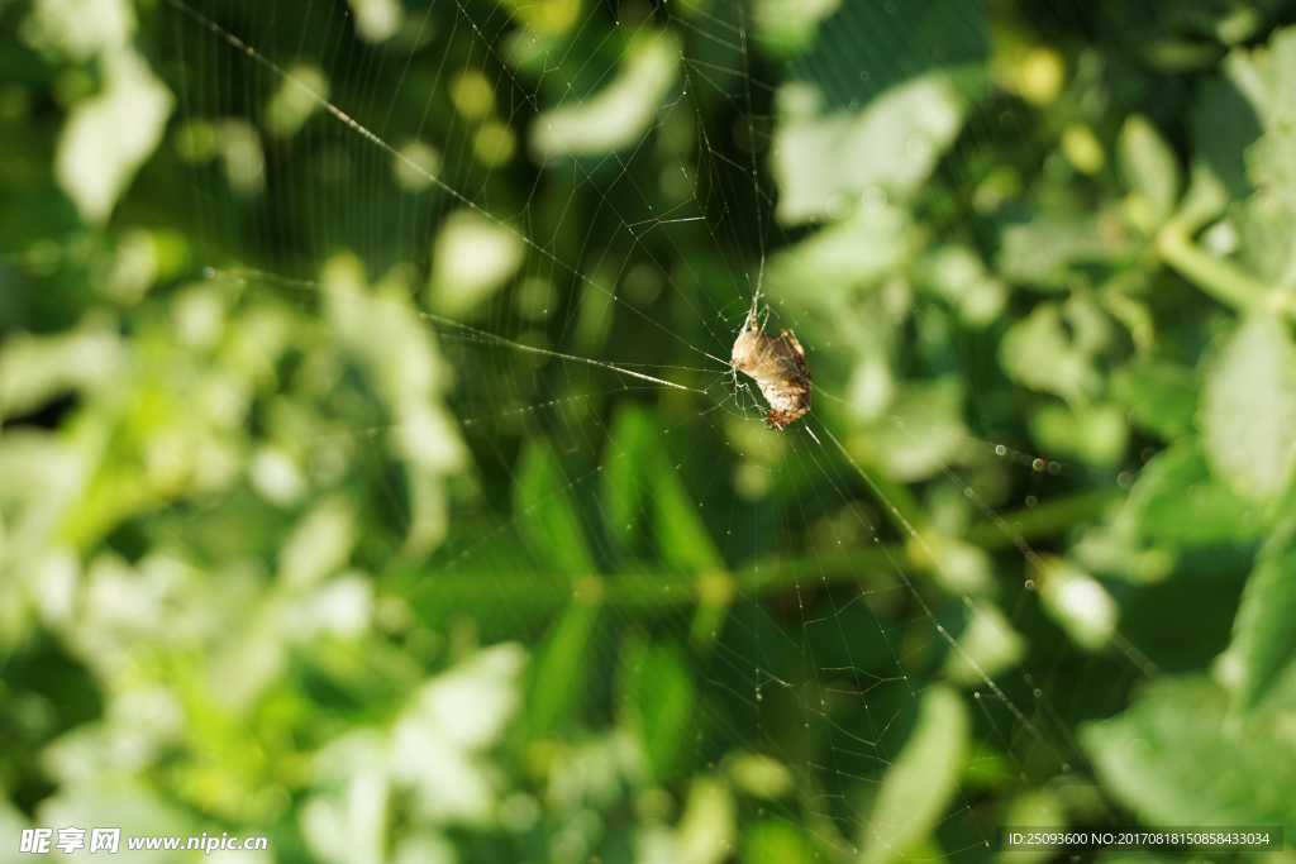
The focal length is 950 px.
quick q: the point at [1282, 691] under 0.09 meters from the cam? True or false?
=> False.
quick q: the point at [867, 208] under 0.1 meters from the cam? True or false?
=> False.
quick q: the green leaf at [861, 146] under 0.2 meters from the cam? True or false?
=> True.
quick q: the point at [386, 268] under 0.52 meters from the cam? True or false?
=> True.
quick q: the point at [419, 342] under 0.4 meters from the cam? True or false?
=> True.
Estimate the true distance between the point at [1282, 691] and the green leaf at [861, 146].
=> About 3.8 inches, straight-line.
